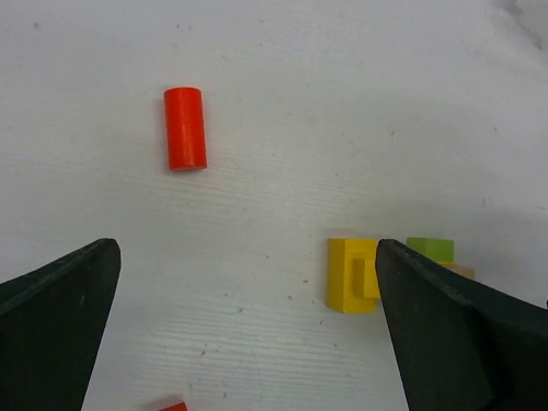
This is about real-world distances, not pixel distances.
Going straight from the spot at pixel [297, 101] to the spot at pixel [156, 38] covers 10.6 cm.
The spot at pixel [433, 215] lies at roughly 34.1 cm from the camera.
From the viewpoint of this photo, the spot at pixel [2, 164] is 24.7 cm away.
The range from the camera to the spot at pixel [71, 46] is 26.2 cm.
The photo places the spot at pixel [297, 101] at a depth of 30.9 cm.
